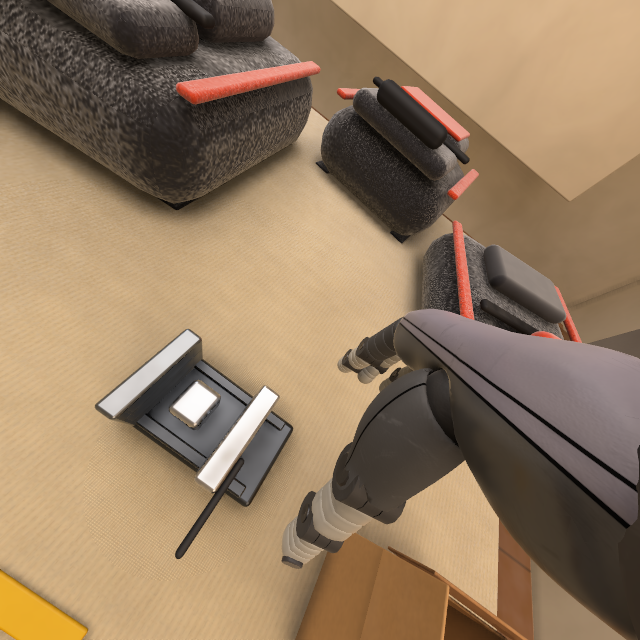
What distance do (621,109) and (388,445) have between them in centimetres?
192.6

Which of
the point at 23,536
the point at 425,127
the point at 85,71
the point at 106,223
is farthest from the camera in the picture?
the point at 425,127

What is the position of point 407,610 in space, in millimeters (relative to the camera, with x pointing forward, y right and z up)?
(208, 78, -258)

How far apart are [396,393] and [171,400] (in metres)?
0.359

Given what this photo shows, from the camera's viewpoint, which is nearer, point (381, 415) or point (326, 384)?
point (381, 415)

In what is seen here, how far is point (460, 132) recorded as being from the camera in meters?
0.730

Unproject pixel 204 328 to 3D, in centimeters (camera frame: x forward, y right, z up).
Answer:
(42.2, -20.8, -1.5)

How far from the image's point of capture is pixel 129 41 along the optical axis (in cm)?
32.1

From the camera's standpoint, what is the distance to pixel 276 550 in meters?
0.324

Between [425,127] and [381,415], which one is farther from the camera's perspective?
[425,127]

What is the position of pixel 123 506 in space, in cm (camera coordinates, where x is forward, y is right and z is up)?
(28.7, -24.1, -22.9)

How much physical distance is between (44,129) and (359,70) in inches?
82.34

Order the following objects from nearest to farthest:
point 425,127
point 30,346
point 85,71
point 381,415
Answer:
1. point 381,415
2. point 30,346
3. point 85,71
4. point 425,127

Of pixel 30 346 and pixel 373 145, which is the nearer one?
pixel 30 346

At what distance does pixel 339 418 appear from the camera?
17.50 inches

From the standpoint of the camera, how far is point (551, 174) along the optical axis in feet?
4.210

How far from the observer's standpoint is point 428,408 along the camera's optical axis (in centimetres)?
6.7

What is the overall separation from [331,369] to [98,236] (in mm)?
498

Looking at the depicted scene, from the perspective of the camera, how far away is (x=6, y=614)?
8.82 inches

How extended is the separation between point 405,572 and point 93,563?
33.8 centimetres

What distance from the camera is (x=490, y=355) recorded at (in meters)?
0.058

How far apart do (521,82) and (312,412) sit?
1.793 meters

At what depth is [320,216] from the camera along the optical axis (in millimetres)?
704
